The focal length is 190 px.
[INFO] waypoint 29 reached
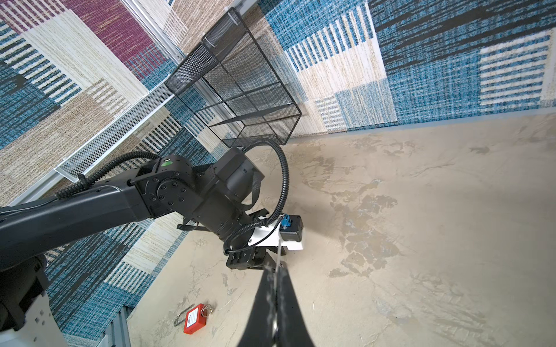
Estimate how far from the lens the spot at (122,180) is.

Estimated at 0.256 m.

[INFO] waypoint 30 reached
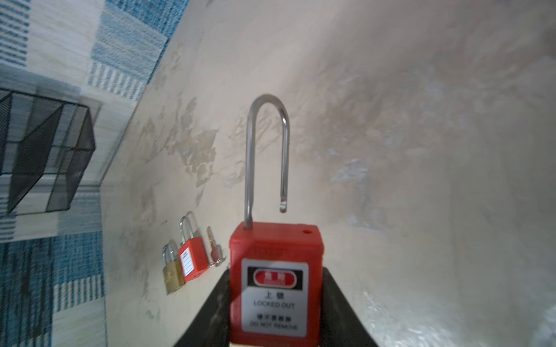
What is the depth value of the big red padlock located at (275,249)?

I'd estimate 0.078 m.

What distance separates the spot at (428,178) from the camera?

Looks like 0.137 m.

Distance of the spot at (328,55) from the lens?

Estimated at 0.188 m.

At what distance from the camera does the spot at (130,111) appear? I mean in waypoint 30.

0.557 m.

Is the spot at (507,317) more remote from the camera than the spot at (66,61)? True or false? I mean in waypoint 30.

false

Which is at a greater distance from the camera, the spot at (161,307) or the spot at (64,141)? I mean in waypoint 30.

The spot at (64,141) is farther.

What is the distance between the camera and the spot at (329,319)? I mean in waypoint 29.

The spot at (329,319) sits about 0.296 m away.

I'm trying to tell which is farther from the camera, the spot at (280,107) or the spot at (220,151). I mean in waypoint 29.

That's the spot at (220,151).

